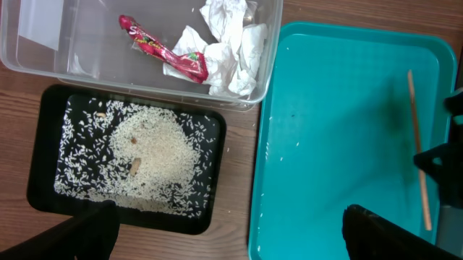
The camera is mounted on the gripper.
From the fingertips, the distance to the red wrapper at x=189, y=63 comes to 29 centimetres.
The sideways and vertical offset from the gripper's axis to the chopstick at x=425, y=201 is 31 centimetres right and 20 centimetres down.
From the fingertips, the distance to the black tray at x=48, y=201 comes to 41 centimetres.
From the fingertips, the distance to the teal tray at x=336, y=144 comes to 34 centimetres.
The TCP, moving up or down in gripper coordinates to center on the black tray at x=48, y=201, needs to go 19 centimetres down.
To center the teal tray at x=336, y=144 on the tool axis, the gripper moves 17 centimetres right and 12 centimetres down.
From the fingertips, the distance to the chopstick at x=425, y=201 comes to 43 centimetres.
